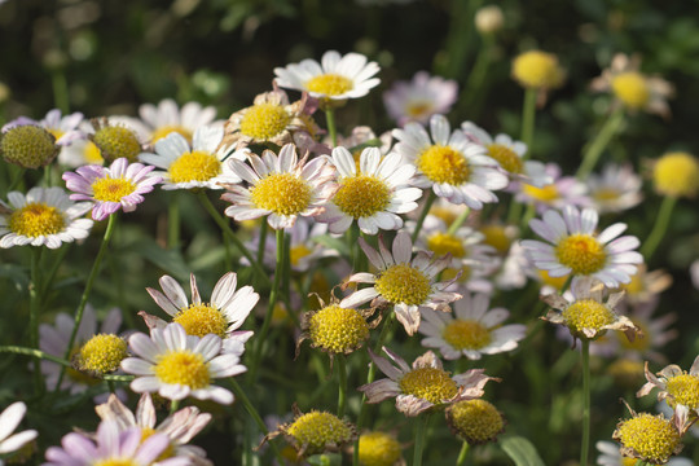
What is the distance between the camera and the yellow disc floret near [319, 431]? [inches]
10.6 inches
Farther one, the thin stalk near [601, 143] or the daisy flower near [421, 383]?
The thin stalk
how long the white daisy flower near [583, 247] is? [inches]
1.3 inches
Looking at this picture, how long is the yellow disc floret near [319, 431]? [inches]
0.6 inches
